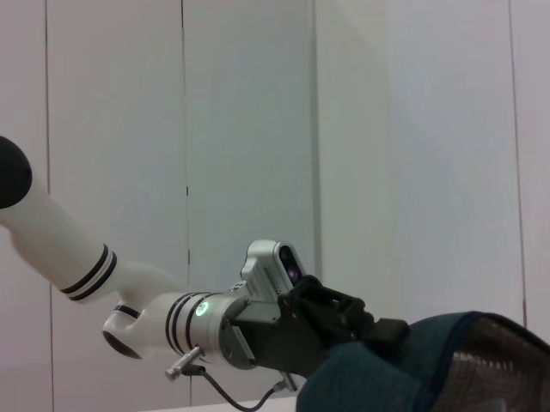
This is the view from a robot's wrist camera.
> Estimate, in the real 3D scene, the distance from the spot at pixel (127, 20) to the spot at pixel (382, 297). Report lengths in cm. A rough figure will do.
It's about 104 centimetres.
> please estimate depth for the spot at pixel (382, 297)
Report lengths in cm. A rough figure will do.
Its depth is about 112 centimetres.
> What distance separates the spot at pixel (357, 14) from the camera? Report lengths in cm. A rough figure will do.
The camera is 120 centimetres from the spot at pixel (357, 14).
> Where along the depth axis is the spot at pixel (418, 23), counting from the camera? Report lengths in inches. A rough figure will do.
I'd estimate 37 inches.
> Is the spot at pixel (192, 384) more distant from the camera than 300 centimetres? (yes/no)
no
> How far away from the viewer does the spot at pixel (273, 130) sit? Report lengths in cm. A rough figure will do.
The spot at pixel (273, 130) sits about 153 centimetres away.
